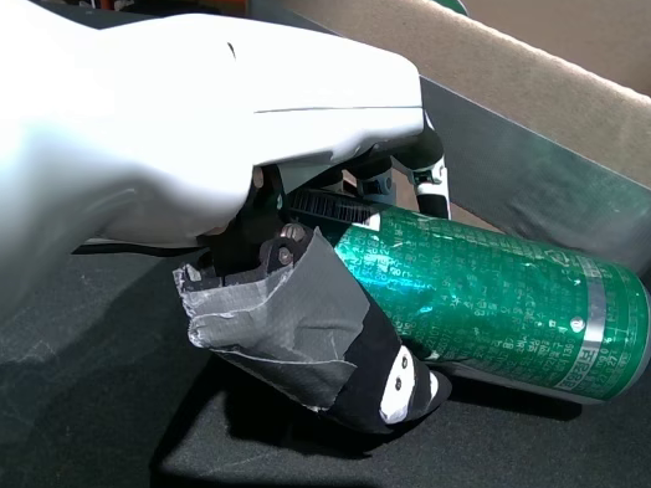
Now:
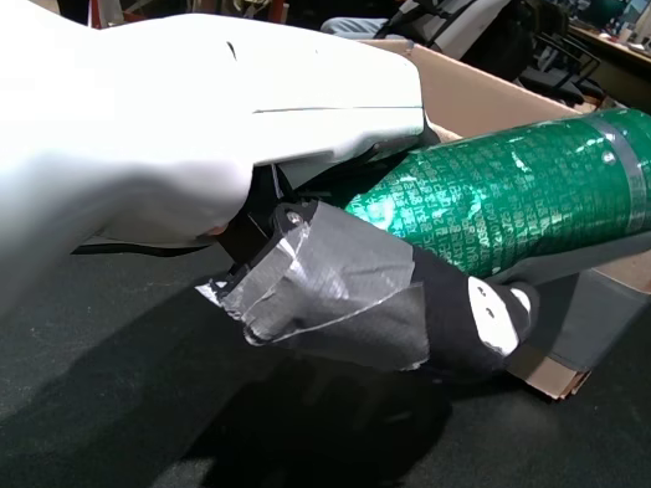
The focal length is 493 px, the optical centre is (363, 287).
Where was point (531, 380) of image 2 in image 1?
hidden
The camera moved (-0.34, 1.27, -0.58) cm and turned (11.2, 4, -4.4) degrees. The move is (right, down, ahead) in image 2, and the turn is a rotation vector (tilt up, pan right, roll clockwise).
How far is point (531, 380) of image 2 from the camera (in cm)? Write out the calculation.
In image 1: hidden, so can't triangulate
Depth ≈ 25.4 cm
